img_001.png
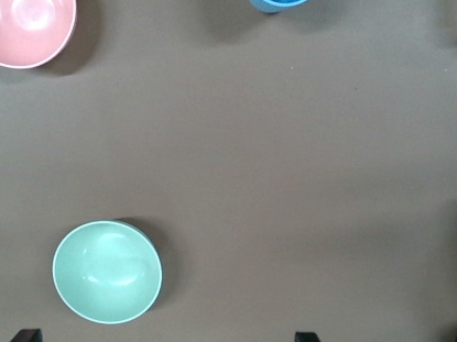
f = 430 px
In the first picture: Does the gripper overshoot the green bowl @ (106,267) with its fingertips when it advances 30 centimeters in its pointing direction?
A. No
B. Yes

A.

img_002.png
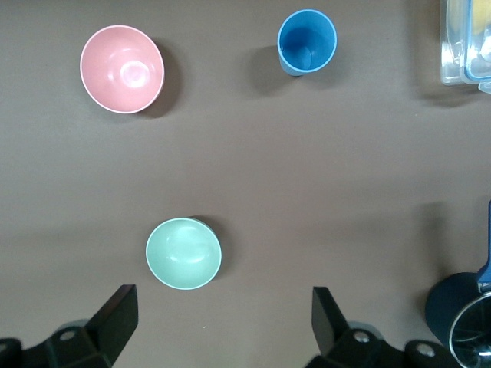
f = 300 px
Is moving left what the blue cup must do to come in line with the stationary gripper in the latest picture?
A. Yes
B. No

A.

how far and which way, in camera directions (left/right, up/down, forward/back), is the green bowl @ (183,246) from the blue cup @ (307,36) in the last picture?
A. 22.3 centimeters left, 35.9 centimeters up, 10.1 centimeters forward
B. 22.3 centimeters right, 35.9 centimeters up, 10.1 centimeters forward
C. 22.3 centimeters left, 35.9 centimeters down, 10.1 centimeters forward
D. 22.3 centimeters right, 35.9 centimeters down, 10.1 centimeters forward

C.

